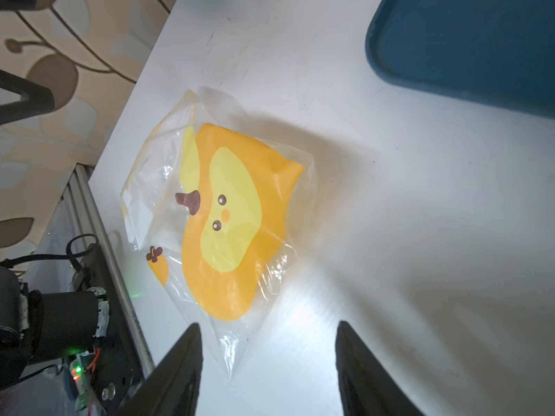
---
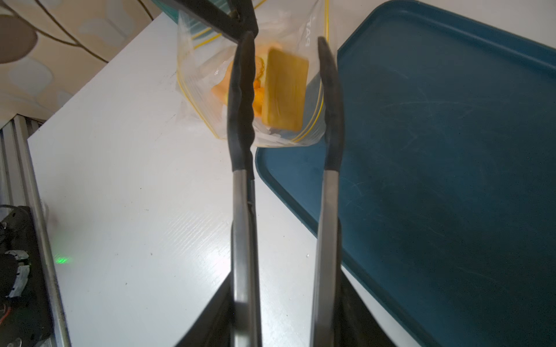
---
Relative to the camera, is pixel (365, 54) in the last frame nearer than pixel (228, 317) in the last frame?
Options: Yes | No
No
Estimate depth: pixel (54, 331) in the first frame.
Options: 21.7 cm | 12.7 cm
21.7 cm
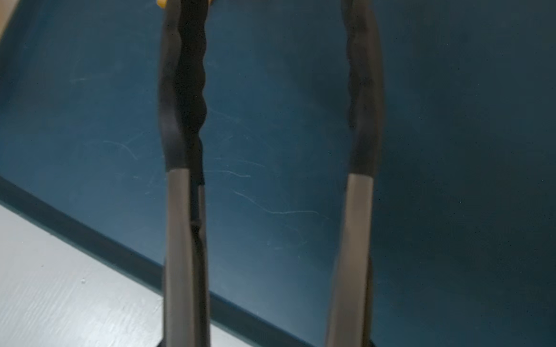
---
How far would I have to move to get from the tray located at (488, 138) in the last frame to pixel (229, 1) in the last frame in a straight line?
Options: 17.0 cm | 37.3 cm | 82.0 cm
17.0 cm
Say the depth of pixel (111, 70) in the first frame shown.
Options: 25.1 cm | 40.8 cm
40.8 cm
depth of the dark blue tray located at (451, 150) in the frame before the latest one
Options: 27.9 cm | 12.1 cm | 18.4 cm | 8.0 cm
18.4 cm
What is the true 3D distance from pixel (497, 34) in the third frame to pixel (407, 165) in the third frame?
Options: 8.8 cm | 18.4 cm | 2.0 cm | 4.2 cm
8.8 cm
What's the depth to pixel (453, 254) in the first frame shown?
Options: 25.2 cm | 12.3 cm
12.3 cm
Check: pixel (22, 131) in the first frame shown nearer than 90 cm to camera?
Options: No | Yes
Yes
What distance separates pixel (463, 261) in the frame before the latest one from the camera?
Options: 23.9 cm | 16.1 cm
16.1 cm
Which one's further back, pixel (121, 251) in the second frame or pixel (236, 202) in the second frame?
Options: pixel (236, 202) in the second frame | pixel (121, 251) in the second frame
pixel (121, 251) in the second frame
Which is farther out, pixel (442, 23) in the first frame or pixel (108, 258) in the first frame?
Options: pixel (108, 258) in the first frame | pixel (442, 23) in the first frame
pixel (108, 258) in the first frame
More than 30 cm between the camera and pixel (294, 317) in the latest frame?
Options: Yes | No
No
